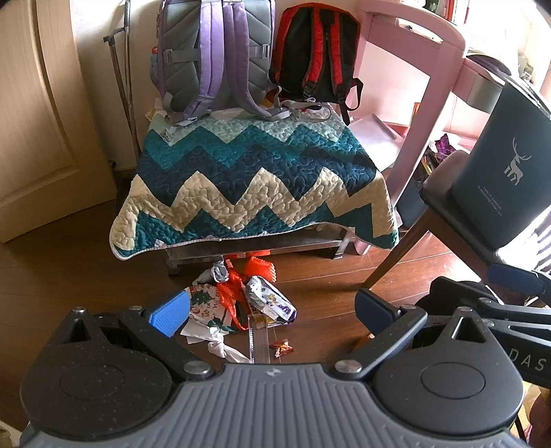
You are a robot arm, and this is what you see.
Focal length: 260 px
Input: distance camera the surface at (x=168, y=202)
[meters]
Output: approximately 0.52 m
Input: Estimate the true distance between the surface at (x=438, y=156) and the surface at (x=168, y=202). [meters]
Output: approximately 0.95 m
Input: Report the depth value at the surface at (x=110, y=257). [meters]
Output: approximately 0.81 m
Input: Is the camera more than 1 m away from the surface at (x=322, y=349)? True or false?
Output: false
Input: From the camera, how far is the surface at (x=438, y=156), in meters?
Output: approximately 0.82 m
